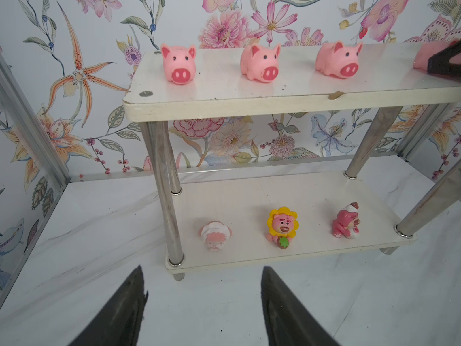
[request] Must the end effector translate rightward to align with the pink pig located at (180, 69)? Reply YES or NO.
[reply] NO
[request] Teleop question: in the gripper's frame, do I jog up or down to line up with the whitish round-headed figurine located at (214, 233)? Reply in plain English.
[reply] For pointing at the whitish round-headed figurine located at (214, 233), the required vertical shift in the gripper's own frame is down.
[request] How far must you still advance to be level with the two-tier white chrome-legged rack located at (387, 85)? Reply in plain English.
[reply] Approx. 132 millimeters.
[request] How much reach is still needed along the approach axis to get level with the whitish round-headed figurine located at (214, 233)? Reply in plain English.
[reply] 186 millimeters from the fingertips.
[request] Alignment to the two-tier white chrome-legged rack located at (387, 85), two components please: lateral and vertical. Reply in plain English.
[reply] Move the gripper 173 millimeters right and 71 millimeters up.
